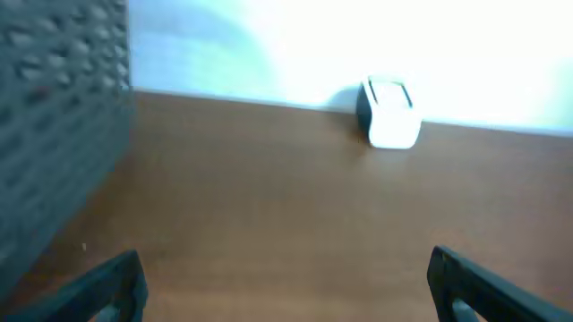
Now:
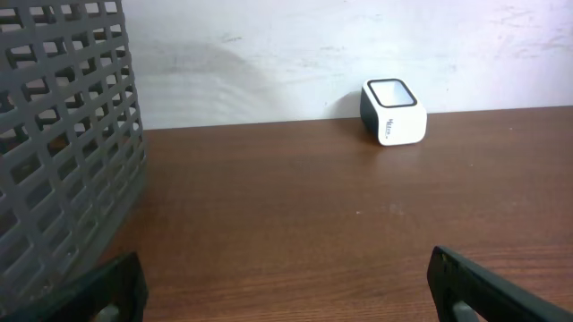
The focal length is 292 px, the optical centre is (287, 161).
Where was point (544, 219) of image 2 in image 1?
[511, 244]
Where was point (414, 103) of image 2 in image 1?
[411, 108]
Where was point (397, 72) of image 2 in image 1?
[400, 75]
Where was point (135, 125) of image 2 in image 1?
[125, 86]
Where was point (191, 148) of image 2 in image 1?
[180, 117]
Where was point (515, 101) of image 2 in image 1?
[506, 123]
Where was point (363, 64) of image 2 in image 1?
[366, 59]
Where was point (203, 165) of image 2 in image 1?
[190, 137]
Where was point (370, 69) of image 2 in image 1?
[372, 64]
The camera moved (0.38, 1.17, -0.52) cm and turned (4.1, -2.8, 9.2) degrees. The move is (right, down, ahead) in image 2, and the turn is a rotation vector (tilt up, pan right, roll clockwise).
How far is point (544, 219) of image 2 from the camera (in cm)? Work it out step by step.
Match in image 1: (511, 244)
Lens distortion: small
With the camera's turn undone = (511, 244) rotated by (-4.1, 2.8, -9.2) degrees = (552, 230)
Disparity in y = 230 - 219 = 11 px
Pixels from centre = 230 - 161 = 69 px
Depth = (focal length * move down - pixels from centre * move ahead) / disparity = (292 * 1.17 - 69 * (-0.52)) / 11 = (341.64 - (-35.88)) / 11 = 377.52 / 11 = 34.3 cm
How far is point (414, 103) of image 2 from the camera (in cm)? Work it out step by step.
Match in image 1: (411, 108)
Lens distortion: small
With the camera's turn undone = (411, 108) rotated by (-4.1, 2.8, -9.2) degrees = (418, 108)
Disparity in y = 108 - 103 = 5 px, too small to triangulate
Depth by eye ≈ 50.2 cm
